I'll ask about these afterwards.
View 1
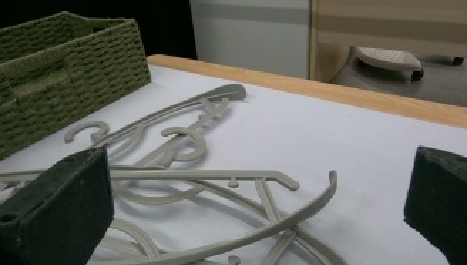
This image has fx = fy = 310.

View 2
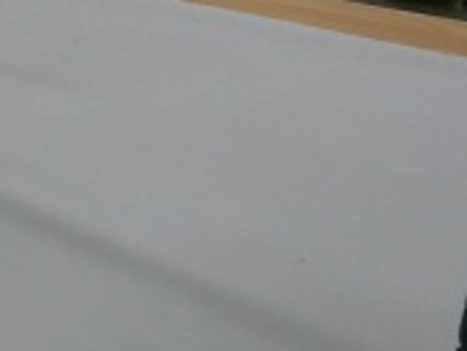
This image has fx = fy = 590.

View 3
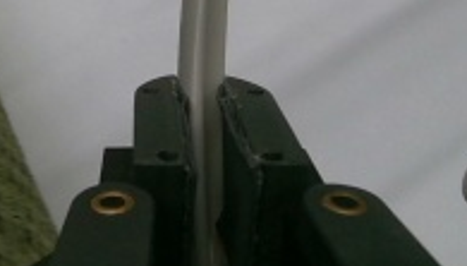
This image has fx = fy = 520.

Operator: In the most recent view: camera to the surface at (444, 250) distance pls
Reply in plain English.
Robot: Seen from the camera, the surface at (444, 250) lies at a depth of 27 cm.
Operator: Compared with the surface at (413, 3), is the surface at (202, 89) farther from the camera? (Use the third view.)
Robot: No
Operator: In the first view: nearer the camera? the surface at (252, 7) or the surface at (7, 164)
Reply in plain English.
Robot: Checking the surface at (252, 7) against the surface at (7, 164), the one with less depth is the surface at (7, 164).
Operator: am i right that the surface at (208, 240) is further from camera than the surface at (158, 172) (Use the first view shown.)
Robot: No
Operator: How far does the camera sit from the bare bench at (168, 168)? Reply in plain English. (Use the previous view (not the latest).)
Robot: The z-distance from the camera to the bare bench at (168, 168) is 33 cm.
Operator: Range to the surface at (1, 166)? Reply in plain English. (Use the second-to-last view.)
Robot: The camera is separated from the surface at (1, 166) by 33 cm.
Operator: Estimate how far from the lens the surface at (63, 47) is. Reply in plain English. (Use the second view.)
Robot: The z-distance from the camera to the surface at (63, 47) is 44 cm.
